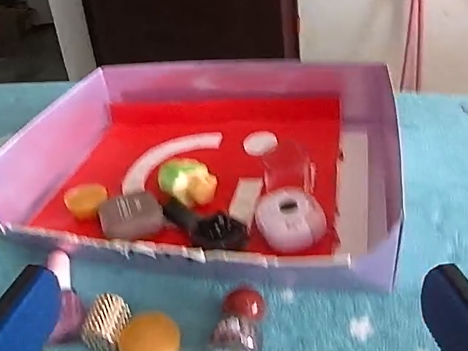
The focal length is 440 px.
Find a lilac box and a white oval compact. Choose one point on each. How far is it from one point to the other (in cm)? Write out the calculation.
Lilac box: at (13, 183), depth ≈ 35.1 cm
White oval compact: at (288, 215), depth ≈ 30.1 cm
Difference in the image plane ≈ 23.4 cm
Depth difference = 35.1 - 30.1 = 5.0 cm
Total distance = sqrt(difference in the image plane^2 + depth difference^2) = sqrt(23.4^2 + 5.0^2) = 23.9 cm
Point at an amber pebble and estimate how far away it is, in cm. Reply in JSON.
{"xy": [149, 342], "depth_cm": 23.4}
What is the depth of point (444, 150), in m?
0.388
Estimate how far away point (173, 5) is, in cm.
123.4
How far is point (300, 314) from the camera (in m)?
0.259
